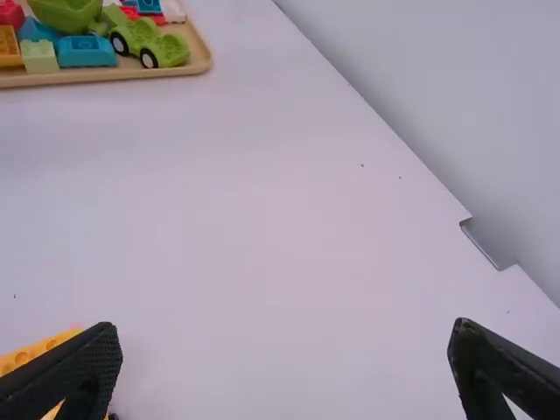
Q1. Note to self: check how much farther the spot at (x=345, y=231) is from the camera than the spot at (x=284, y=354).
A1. That's about 9 centimeters.

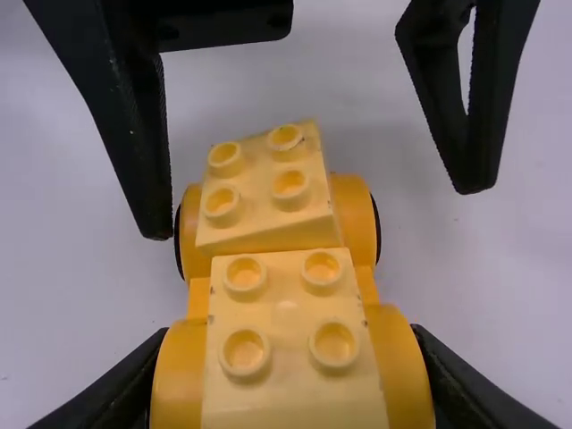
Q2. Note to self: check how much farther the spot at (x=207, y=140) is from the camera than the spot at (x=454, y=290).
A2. That's about 6 centimeters.

